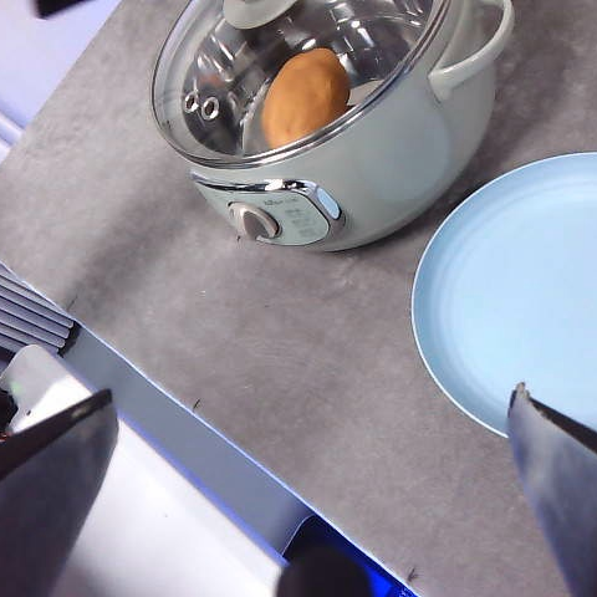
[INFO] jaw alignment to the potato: 0.003 m to the left / 0.063 m up.
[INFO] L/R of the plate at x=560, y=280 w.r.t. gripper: Right.
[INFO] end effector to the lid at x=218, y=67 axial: 0.399 m.
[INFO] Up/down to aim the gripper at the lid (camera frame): Up.
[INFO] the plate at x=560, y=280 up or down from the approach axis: Down.
